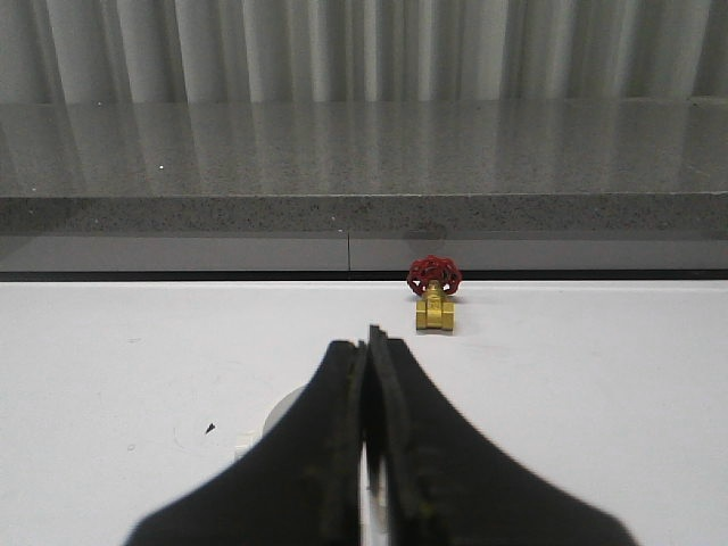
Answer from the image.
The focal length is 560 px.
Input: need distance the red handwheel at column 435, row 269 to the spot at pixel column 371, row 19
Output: 65.8 cm
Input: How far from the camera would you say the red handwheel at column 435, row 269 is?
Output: 52.6 cm
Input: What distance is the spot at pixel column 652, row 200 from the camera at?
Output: 53.2 cm
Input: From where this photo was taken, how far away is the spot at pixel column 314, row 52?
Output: 104.8 cm
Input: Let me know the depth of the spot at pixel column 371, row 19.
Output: 101.7 cm
